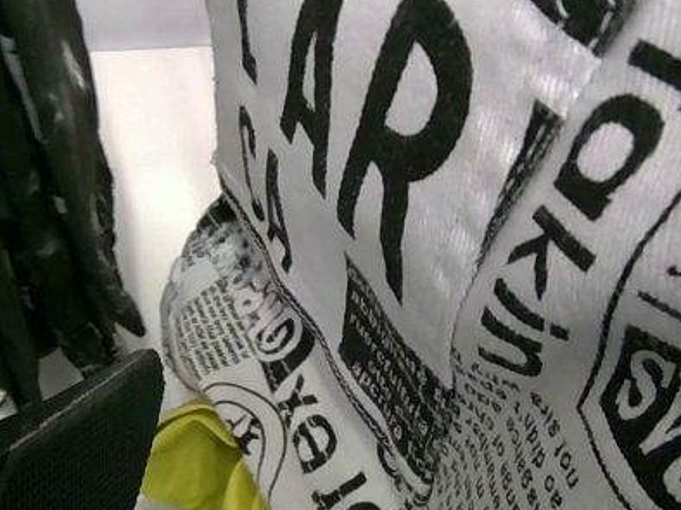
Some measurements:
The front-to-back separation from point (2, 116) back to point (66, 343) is 9.1 cm.
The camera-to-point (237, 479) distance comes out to 24.8 cm.
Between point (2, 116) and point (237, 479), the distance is 14.6 cm.
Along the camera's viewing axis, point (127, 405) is 13.3 cm out.
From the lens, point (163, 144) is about 55.8 cm away.
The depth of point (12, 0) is 19.7 cm.
